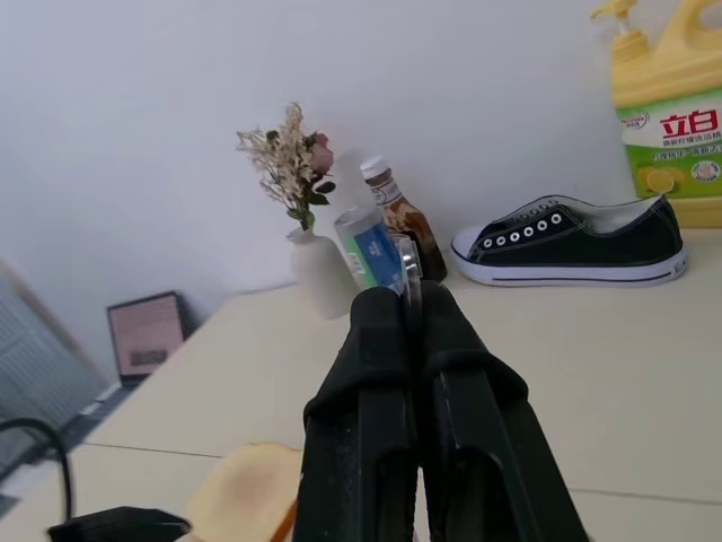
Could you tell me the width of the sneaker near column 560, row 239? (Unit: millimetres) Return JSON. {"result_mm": 94}
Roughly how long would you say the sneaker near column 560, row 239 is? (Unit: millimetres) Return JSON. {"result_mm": 260}
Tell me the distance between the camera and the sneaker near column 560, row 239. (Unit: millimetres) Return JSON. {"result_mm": 487}
